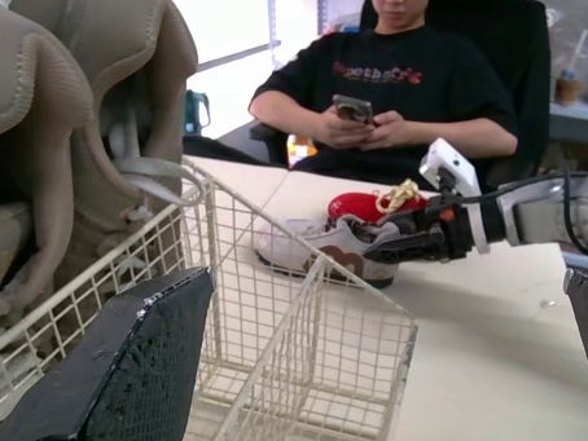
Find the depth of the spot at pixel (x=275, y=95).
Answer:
126cm.
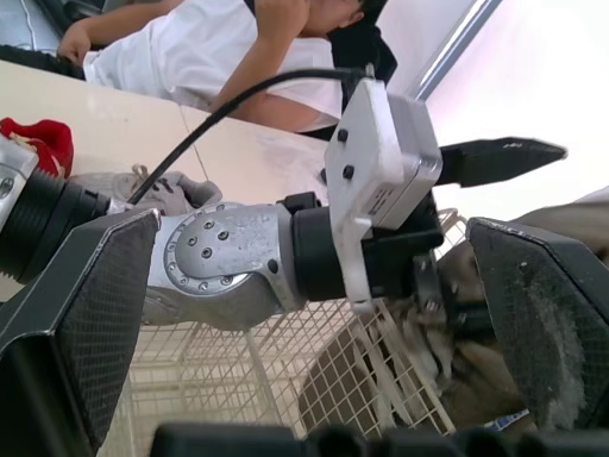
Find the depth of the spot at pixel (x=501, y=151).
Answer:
21cm.
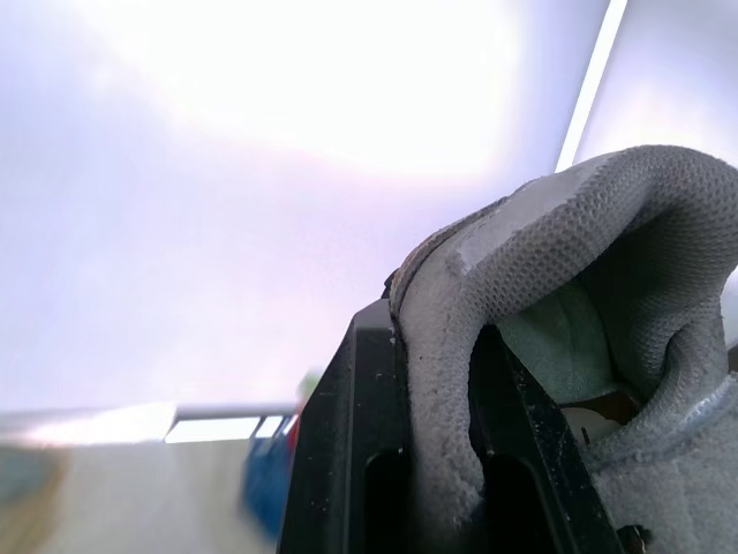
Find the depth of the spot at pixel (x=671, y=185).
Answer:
7cm.
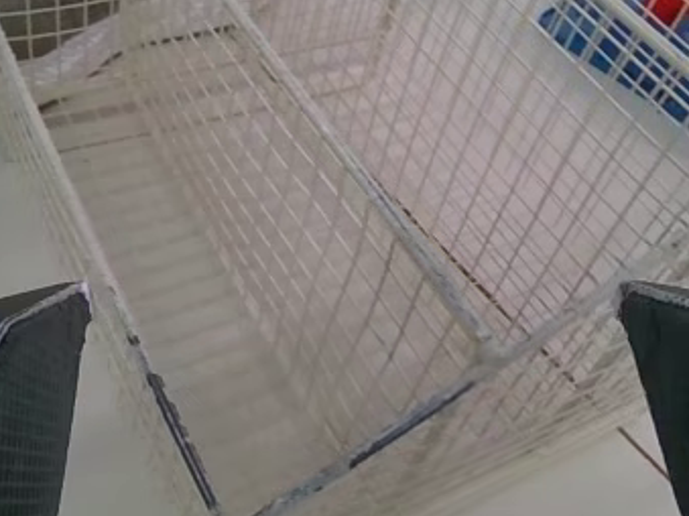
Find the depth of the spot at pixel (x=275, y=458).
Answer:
30cm.
